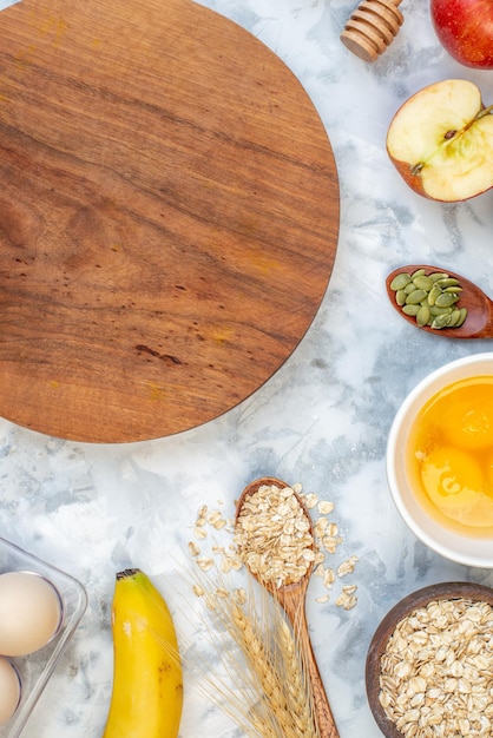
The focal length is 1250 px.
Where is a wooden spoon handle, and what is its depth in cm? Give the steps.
Location: (310, 665)
Opposite edges: (288, 591), (330, 737)
Size in pixels = √((330 - 288)² + (737 - 591)²) = 152 px
True size ≈ 8.4 cm
Distance from the camera = focal length · true size / size in pixels = 1250 · 8.4 / 152 = 69.1 cm
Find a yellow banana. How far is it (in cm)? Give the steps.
Location: (143, 663)
Opposite edges: (138, 570), (148, 737)
Size in pixels = √((148 - 138)² + (737 - 570)²) = 167 px
True size ≈ 9.2 cm
Distance from the camera = focal length · true size / size in pixels = 1250 · 9.2 / 167 = 68.9 cm
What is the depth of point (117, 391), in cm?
66.8
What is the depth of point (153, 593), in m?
0.697
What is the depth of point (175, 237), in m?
0.670
